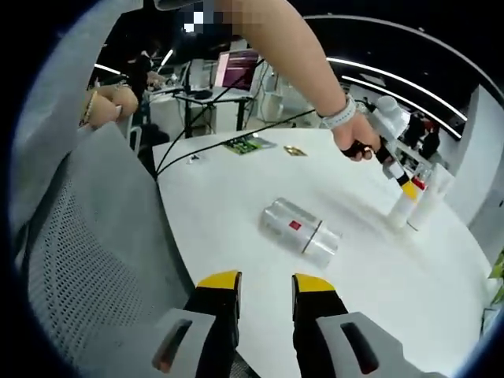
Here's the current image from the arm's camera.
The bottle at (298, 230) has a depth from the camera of 22 cm.
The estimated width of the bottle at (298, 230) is 6 cm.
